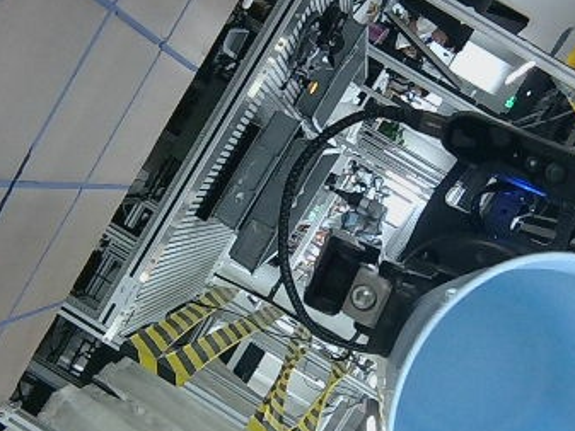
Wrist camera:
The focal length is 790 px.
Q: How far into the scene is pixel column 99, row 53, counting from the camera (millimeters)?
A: 974
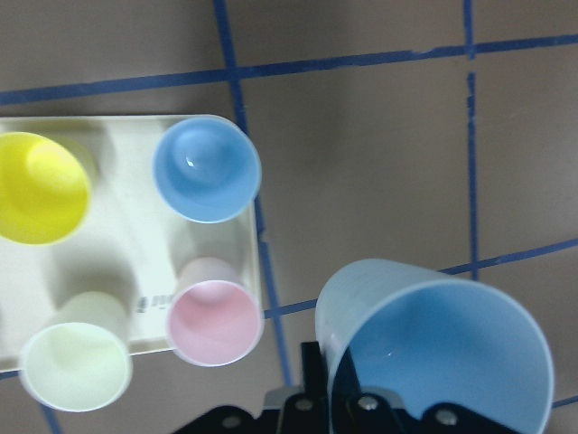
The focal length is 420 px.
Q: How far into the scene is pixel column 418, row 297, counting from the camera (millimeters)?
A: 204
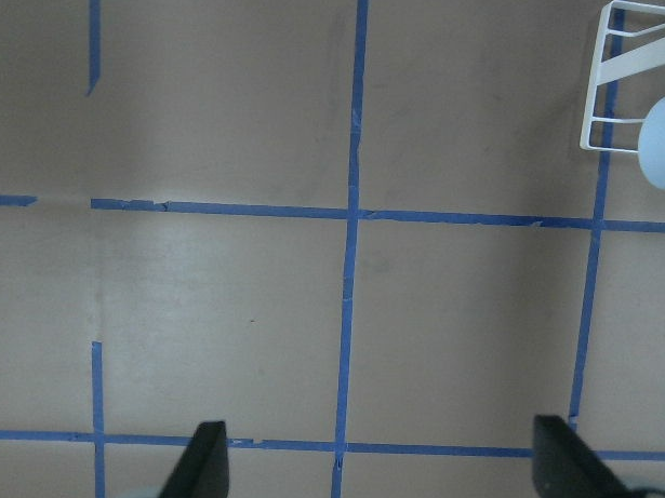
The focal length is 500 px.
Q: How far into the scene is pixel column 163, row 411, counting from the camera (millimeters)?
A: 512
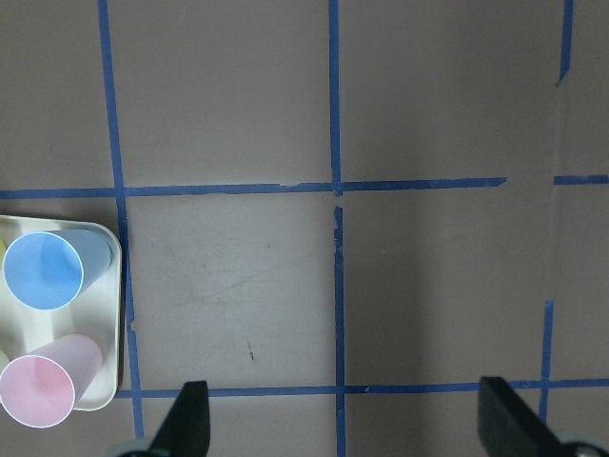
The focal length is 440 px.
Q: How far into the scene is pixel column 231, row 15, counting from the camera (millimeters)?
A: 460
